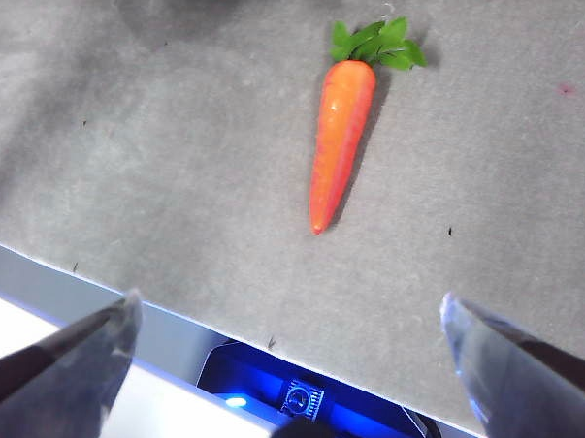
How far back from the lens is the spot at (67, 52)?
a. 9.4 in
b. 20.1 in
Answer: b
Which sits further from the lens, the spot at (252, 115) or the spot at (548, 182)?
a. the spot at (548, 182)
b. the spot at (252, 115)
Answer: b
Which object, the spot at (434, 256) or the spot at (189, 58), has more distance to the camera?
a. the spot at (434, 256)
b. the spot at (189, 58)
Answer: b
Find how much deeper the spot at (272, 38) is than the spot at (573, 344) in this image.
a. 49.3 in
b. 5.5 in
c. 23.7 in
d. 11.4 in
Answer: b
What's the straight distance from the spot at (189, 58) over to the spot at (573, 344)?
a. 16.2 in
b. 28.6 in
Answer: a
How far is the spot at (434, 256) away from the spot at (252, 115)?
a. 75.1 in
b. 17.0 in
c. 35.7 in
d. 8.1 in
Answer: d
